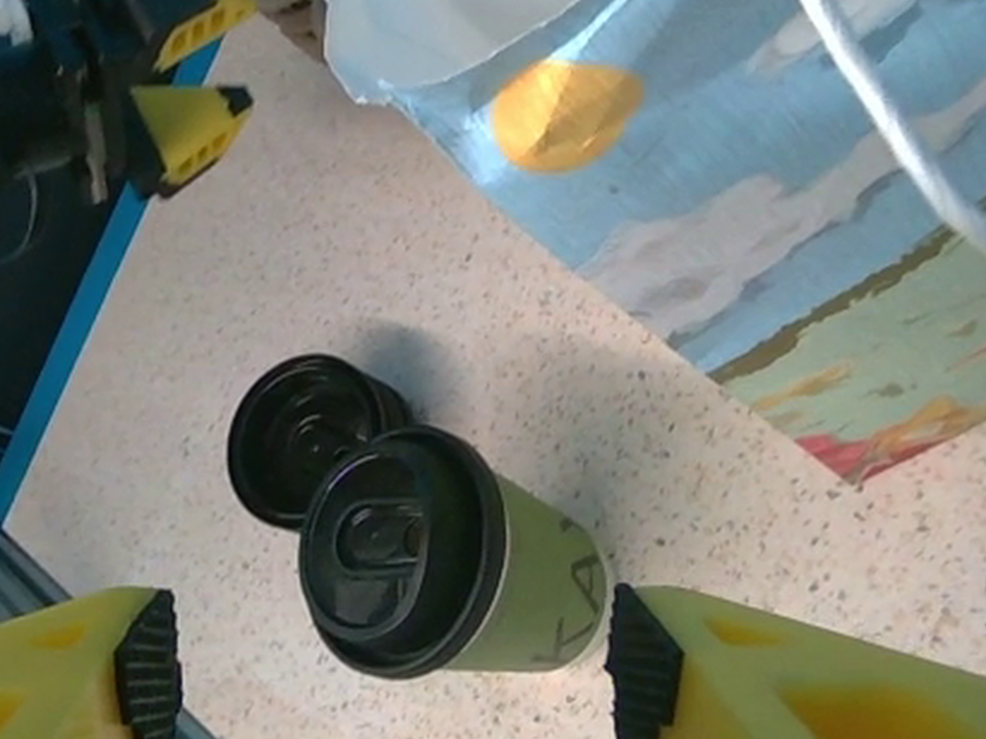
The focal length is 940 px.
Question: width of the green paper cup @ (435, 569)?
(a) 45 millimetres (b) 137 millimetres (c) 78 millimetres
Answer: (c) 78 millimetres

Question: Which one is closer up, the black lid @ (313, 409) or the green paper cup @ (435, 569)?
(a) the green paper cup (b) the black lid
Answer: (a) the green paper cup

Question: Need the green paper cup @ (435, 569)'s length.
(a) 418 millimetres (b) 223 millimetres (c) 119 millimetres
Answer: (c) 119 millimetres

